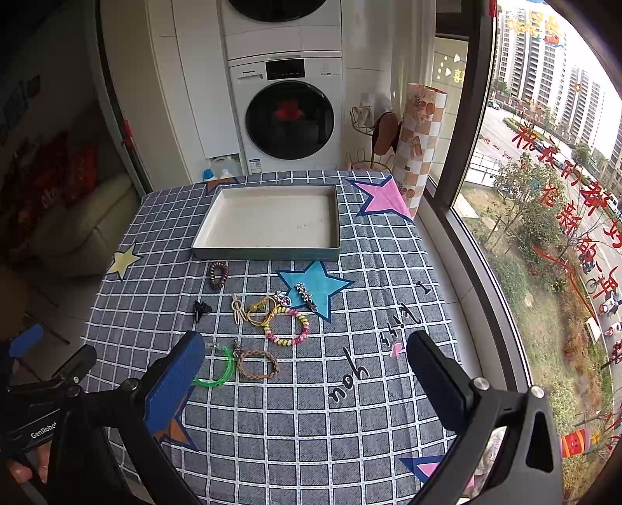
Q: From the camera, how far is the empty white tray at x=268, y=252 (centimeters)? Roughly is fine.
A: 43 cm
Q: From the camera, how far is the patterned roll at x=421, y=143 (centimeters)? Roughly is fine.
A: 80 cm
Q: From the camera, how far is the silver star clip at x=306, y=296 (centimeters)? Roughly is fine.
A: 39 cm
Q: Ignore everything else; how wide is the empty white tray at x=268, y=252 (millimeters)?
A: 301 mm
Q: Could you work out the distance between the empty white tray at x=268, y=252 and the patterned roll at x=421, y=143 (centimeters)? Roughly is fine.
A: 81 cm
